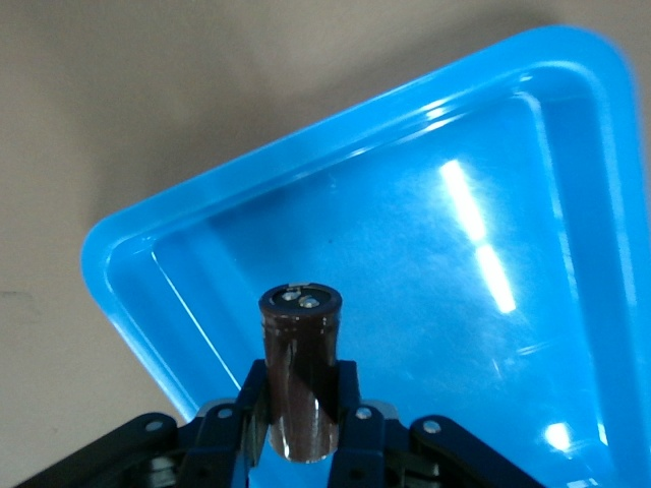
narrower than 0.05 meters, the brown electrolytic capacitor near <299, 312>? yes
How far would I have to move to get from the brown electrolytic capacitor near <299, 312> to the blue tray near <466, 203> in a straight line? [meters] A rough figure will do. Looks like 0.12 meters.
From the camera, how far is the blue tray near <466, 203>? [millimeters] Its depth is about 200 millimeters.
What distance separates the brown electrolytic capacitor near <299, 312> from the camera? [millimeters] Roughly 128 millimeters.
